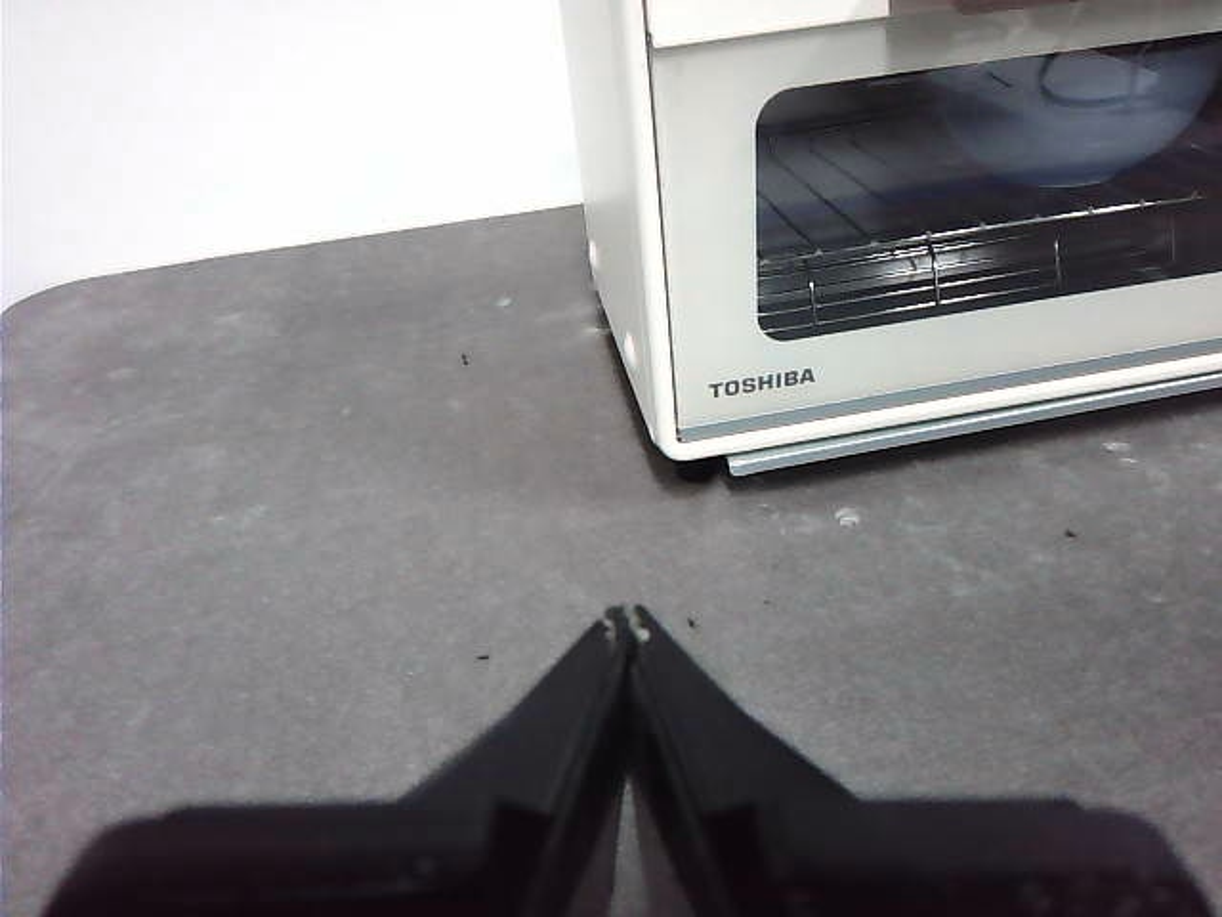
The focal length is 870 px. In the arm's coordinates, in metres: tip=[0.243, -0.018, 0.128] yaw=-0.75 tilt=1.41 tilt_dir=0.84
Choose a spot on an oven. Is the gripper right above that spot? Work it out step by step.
Oven: at (764, 381)
Going straight down, the gripper lands: below the picture
Gap right in the picture ≈ 0.047 m
Gap up in the picture ≈ 0.212 m
Picture right, in the arm's axes = (cos(yaw), sin(yaw)) = (cos(-0.75), sin(-0.75)) = (0.732, -0.682)
Picture up, in the arm's axes = (-sin(yaw), cos(yaw)) = (0.682, 0.732)
Move = gap right · picture right + gap up · picture up = 0.047 · (0.732, -0.682) + 0.212 · (0.682, 0.732) = (0.179, 0.123) m
Goal = tip + move = (0.243, -0.018) + (0.179, 0.123) = (0.422, 0.105) m
Distance to move = √(0.179² + 0.123²) = 0.217 m
Lined up (within 0.02 m)? 0.217 ≥ 0.02, so no
